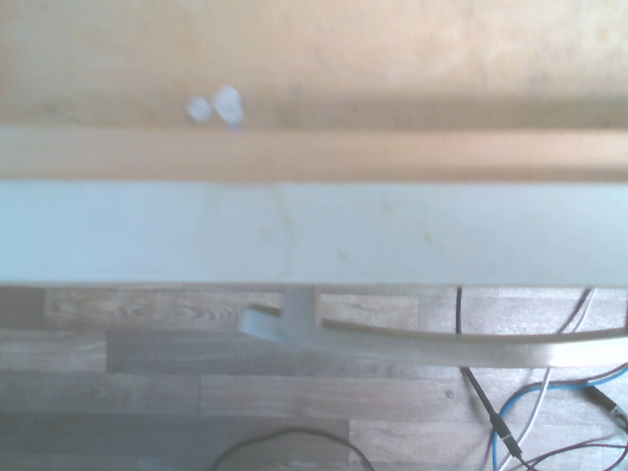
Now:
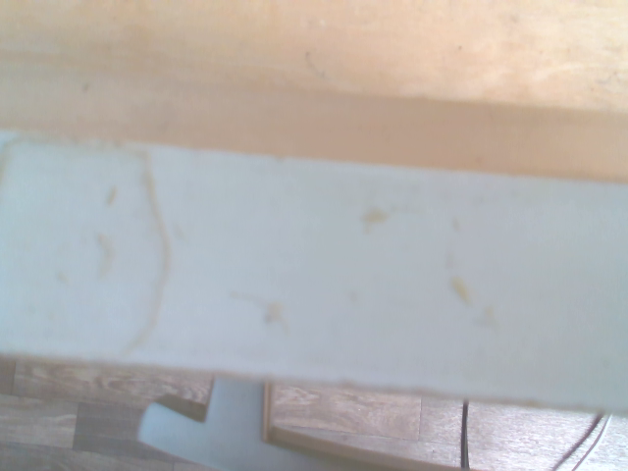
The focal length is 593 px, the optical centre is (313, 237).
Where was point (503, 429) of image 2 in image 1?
[494, 320]
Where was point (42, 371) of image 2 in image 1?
[69, 305]
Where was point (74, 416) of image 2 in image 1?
[103, 343]
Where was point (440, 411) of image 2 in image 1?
[435, 310]
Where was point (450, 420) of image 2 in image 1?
[445, 317]
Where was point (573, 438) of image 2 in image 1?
[557, 323]
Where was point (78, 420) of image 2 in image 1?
[108, 346]
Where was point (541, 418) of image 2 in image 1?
[527, 308]
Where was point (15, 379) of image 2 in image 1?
[44, 315]
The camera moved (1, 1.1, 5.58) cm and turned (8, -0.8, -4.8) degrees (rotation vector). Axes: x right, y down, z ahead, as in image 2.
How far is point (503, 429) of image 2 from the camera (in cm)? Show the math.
Same point in image 1: (494, 320)
Lens distortion: small
With the camera's turn undone = (494, 320) rotated by (-8, 0.8, 4.8) degrees = (498, 423)
Disparity in y = 423 - 429 = -6 px, too small to triangulate
Depth ≈ 85.7 cm
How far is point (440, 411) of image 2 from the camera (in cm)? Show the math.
Same point in image 1: (435, 310)
Lens distortion: small
With the camera's turn undone = (435, 310) rotated by (-8, 0.8, 4.8) degrees = (437, 407)
Disparity in y = 407 - 411 = -4 px, too small to triangulate
Depth ≈ 86.2 cm
